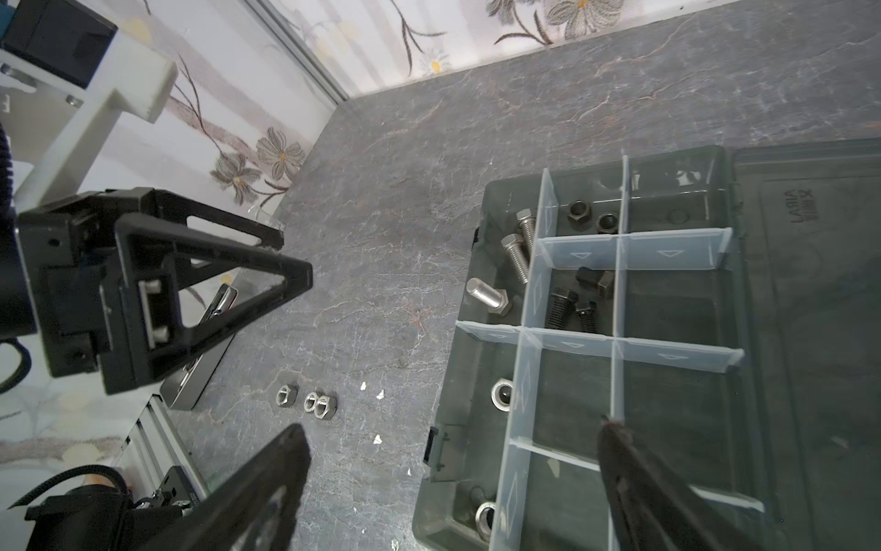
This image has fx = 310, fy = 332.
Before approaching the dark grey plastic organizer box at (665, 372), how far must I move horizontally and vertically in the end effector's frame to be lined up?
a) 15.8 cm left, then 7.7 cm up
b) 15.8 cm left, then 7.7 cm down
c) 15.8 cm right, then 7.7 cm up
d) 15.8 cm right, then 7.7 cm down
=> d)
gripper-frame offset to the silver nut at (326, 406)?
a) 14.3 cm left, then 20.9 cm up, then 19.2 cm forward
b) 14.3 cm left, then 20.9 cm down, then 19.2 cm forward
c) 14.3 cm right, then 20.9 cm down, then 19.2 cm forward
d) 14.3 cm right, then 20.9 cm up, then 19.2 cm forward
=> b)
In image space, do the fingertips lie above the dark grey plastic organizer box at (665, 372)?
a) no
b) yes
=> a)
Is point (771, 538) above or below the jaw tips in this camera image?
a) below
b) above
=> a)
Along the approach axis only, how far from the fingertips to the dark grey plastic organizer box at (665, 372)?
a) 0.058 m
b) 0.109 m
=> b)
